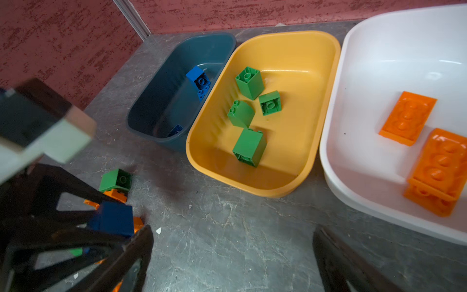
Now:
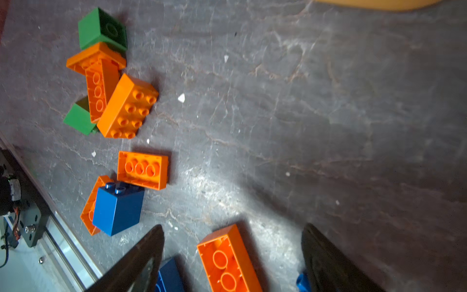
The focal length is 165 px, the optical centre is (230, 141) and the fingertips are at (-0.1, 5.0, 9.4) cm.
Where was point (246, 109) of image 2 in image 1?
[199, 244]
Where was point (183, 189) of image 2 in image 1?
out of view
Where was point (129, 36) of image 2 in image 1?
[133, 181]
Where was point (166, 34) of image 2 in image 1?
[157, 184]
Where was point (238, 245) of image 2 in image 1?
out of view
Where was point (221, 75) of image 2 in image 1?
[186, 217]
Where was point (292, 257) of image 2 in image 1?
out of view
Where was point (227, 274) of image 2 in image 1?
out of view
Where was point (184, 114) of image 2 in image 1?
[158, 244]
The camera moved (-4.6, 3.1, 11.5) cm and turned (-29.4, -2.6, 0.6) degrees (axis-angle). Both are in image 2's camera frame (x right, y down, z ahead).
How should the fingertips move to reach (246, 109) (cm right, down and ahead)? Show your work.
In image 1: (199, 244)
Lens distortion: small, but non-square pixels can throw off triangulation
Depth by eye ~ 14.8 cm
Right of the camera ~ 1.5 cm
Down from the camera ~ -2.7 cm
Offset = (right, down, depth) - fingertips = (1.5, -2.7, 14.8) - (-0.1, 5.0, 9.4) = (1.6, -7.7, 5.4) cm
Between the fingers? no
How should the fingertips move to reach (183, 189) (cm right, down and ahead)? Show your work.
In image 1: out of view, so can't triangulate
Depth by eye ~ 17.1 cm
Right of the camera ~ -4.9 cm
Down from the camera ~ 4.6 cm
Offset = (right, down, depth) - fingertips = (-4.9, 4.6, 17.1) - (-0.1, 5.0, 9.4) = (-4.8, -0.4, 7.7) cm
Between the fingers? no
